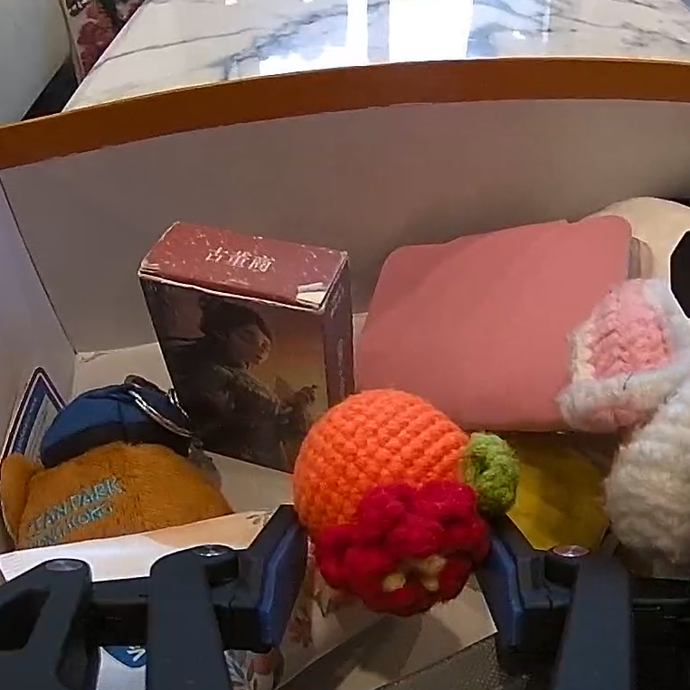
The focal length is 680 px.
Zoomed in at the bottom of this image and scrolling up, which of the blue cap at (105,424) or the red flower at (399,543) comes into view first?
the red flower
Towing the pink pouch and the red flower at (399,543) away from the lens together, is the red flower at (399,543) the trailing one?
yes
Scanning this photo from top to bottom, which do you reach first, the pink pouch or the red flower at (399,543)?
the pink pouch
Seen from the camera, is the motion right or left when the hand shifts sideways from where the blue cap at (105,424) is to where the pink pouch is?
right
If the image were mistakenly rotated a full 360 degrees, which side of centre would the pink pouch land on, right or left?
right
